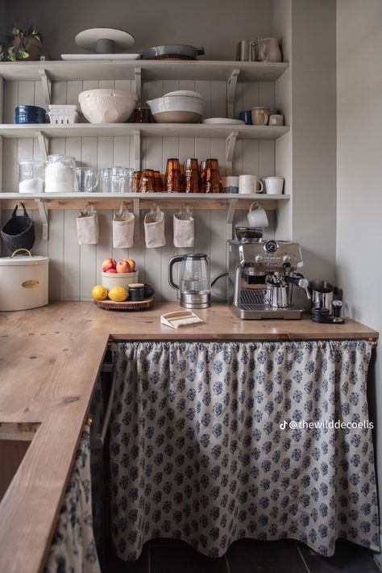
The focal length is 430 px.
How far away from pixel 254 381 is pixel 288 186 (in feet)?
3.49

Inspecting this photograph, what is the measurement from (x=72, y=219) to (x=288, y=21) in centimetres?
153

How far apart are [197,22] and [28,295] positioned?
1.77m

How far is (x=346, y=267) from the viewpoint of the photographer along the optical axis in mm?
2055

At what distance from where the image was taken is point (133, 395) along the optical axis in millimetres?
1667

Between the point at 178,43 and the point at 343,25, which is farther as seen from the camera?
the point at 178,43

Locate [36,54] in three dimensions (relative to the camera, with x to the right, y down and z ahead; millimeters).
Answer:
(-810, -1216, 2260)

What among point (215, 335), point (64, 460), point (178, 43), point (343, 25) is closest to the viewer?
point (64, 460)

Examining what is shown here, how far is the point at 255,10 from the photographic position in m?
2.44

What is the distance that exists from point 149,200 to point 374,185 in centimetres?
116

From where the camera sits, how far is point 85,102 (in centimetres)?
217

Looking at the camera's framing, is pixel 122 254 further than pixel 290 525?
Yes

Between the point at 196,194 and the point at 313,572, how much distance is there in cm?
170

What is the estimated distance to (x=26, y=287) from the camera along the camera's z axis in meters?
2.19

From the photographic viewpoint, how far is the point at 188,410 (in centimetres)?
170

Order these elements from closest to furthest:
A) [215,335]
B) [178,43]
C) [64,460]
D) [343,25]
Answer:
1. [64,460]
2. [215,335]
3. [343,25]
4. [178,43]

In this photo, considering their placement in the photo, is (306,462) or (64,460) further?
(306,462)

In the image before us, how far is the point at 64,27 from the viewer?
7.86 feet

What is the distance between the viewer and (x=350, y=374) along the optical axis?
1723 millimetres

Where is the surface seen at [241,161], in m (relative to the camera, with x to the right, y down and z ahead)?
(0.29, -0.72, 2.46)

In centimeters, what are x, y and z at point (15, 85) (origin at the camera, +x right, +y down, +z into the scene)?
(-98, -113, 241)

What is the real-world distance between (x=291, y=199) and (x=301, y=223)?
13 centimetres

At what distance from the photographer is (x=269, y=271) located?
2025 millimetres
